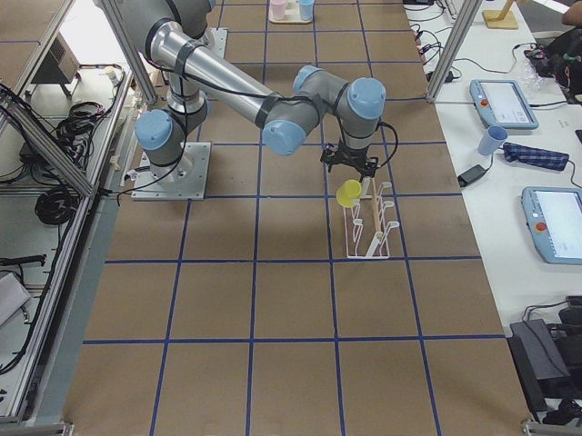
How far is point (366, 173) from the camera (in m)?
0.90
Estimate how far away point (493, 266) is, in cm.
112.6
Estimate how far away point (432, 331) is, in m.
0.95
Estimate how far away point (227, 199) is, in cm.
118.0
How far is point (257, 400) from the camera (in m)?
0.87
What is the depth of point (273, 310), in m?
0.99
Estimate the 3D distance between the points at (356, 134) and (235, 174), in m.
0.60
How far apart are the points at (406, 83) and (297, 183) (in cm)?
71.5
